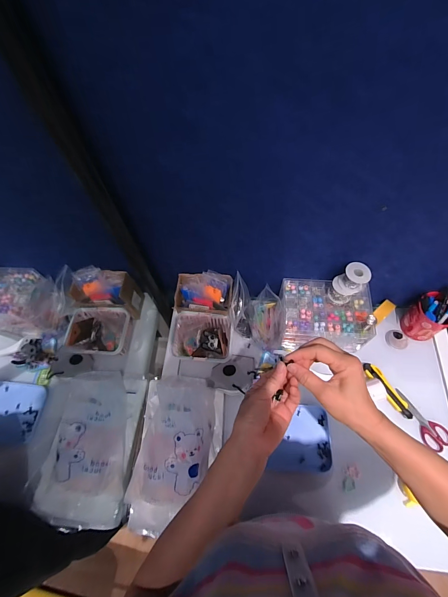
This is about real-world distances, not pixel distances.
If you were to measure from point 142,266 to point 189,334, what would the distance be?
219 millimetres

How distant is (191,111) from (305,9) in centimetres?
17.1

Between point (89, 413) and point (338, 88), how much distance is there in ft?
2.523

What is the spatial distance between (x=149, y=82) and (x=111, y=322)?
566 millimetres

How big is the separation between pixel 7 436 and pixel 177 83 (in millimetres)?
870

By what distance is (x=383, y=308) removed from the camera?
0.767 metres

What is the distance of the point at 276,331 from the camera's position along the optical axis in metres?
0.814

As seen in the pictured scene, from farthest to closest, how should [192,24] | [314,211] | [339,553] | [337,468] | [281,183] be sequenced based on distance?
[337,468] → [314,211] → [281,183] → [192,24] → [339,553]

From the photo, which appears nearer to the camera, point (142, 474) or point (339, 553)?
point (339, 553)

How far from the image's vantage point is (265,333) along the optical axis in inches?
31.68

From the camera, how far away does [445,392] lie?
2.450ft

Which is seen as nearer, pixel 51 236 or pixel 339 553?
pixel 339 553

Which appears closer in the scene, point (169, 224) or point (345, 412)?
point (345, 412)

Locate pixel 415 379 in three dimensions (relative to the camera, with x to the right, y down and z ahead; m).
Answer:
(0.539, 0.228, 0.823)

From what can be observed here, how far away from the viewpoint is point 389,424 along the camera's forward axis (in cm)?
37.0

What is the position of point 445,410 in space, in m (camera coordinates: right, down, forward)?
(0.560, 0.284, 0.737)

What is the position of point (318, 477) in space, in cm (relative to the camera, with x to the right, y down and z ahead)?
(21.8, 41.1, 67.1)

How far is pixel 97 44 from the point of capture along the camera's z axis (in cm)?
35.5

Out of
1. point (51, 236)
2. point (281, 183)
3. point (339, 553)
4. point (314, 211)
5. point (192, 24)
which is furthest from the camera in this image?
point (51, 236)

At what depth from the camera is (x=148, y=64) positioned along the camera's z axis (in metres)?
0.369

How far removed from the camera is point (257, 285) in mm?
784

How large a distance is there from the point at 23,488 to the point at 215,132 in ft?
2.784

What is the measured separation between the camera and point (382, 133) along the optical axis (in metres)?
0.414
